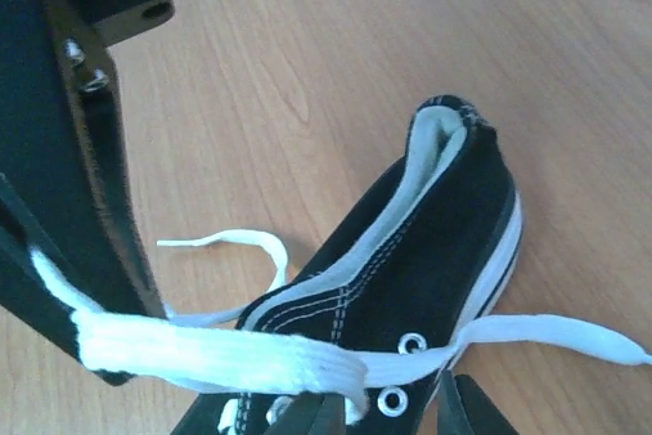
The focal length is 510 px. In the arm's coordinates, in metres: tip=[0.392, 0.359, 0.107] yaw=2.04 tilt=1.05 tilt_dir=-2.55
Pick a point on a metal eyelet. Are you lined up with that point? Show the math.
Metal eyelet: pixel (389, 407)
Spot straight below the gripper: (390, 401)
Offset right in the image ≈ -0.013 m
Offset up in the image ≈ 0.013 m
Image right, in the arm's axes = (cos(yaw), sin(yaw)) = (cos(2.04), sin(2.04)) = (-0.452, 0.892)
Image up, in the arm's axes = (-sin(yaw), cos(yaw)) = (-0.892, -0.452)
Move = offset right * image right + offset up * image up = -0.013 * (-0.452, 0.892) + 0.013 * (-0.892, -0.452) = (-0.006, -0.017) m
Target = tip + move = (0.392, 0.359) + (-0.006, -0.017) = (0.386, 0.342) m
Length of the move = sqrt((-0.006)^2 + (-0.017)^2) = 0.018 m
Lined up (within 0.02 m)? 0.018 < 0.02, so yes
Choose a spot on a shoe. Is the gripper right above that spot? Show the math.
Shoe: pixel (380, 313)
Spot straight below the gripper: (390, 401)
Offset right in the image ≈ -0.015 m
Offset up in the image ≈ 0.043 m
Image right, in the arm's axes = (cos(yaw), sin(yaw)) = (cos(2.04), sin(2.04)) = (-0.452, 0.892)
Image up, in the arm's axes = (-sin(yaw), cos(yaw)) = (-0.892, -0.452)
Move = offset right * image right + offset up * image up = -0.015 * (-0.452, 0.892) + 0.043 * (-0.892, -0.452) = (-0.032, -0.033) m
Target = tip + move = (0.392, 0.359) + (-0.032, -0.033) = (0.360, 0.326) m
Length of the move = sqrt((-0.032)^2 + (-0.033)^2) = 0.046 m
Lined up (within 0.02 m)? 0.046 >= 0.02, so no
